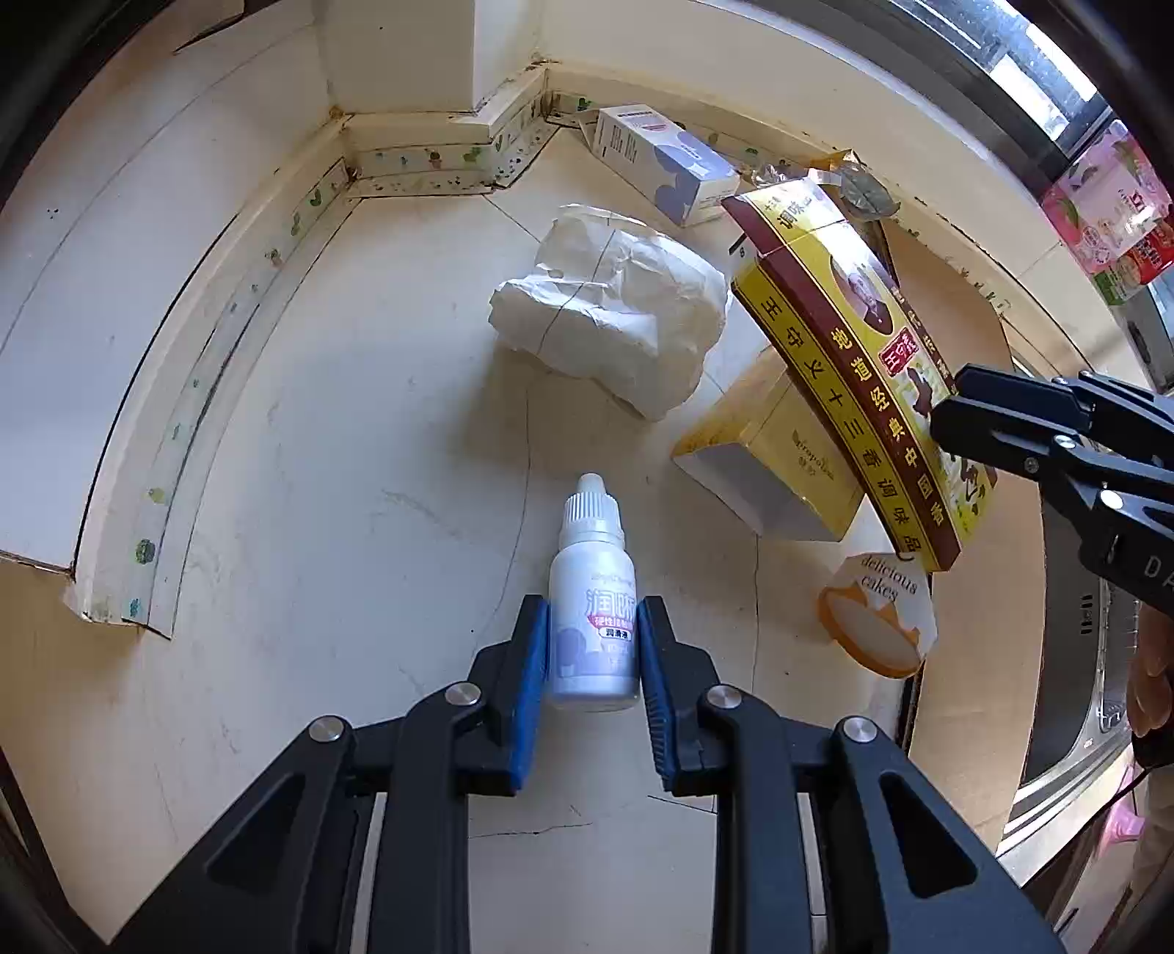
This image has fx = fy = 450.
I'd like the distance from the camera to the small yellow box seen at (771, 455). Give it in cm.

Roughly 13.2 cm.

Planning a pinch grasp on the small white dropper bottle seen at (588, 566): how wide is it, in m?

0.023 m, roughly.

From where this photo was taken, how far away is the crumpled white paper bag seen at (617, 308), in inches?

It's 5.3 in away.

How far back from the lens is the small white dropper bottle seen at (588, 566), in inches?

Estimated at 4.6 in.

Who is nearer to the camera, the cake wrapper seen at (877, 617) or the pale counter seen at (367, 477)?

The cake wrapper is nearer the lens.

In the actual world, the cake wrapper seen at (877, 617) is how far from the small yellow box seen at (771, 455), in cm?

I'd say 6.4 cm.

